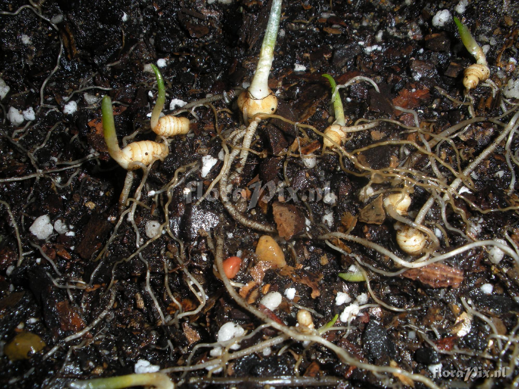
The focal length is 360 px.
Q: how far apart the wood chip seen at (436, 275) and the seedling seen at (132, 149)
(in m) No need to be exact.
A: 0.06
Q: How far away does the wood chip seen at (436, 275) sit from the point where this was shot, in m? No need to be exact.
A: 0.06
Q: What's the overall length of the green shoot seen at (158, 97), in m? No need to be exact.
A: 0.01
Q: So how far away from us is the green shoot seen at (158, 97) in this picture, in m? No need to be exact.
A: 0.06
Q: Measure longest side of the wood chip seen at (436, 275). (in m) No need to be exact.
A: 0.01
